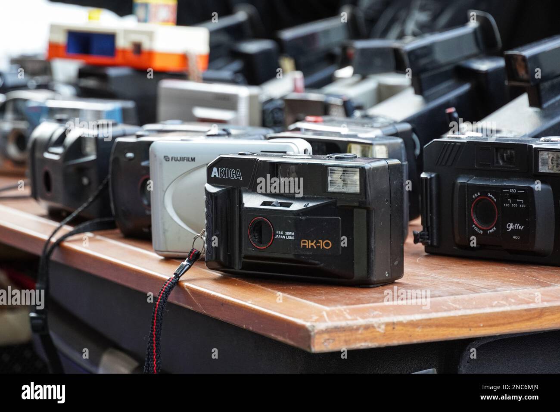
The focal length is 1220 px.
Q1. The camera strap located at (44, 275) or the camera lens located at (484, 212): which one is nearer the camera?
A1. The camera lens.

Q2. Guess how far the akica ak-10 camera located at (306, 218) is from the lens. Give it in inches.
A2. 30.5 inches.

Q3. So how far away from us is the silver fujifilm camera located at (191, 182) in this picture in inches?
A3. 34.5 inches.

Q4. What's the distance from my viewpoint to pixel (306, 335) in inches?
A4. 27.7 inches.

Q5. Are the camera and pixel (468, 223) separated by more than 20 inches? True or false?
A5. True.

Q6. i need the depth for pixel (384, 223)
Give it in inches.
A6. 30.3 inches.

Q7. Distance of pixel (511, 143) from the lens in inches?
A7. 33.2 inches.

